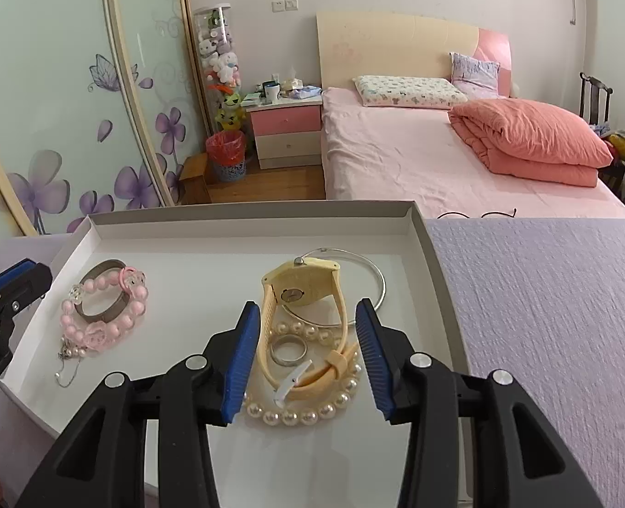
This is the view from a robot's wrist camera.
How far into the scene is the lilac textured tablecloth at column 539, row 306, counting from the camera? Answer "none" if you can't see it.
About 16.4 centimetres.
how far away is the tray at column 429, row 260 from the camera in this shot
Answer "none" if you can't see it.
About 17.5 centimetres.
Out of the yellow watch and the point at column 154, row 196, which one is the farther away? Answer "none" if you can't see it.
The point at column 154, row 196.
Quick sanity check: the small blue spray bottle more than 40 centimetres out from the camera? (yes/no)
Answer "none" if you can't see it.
none
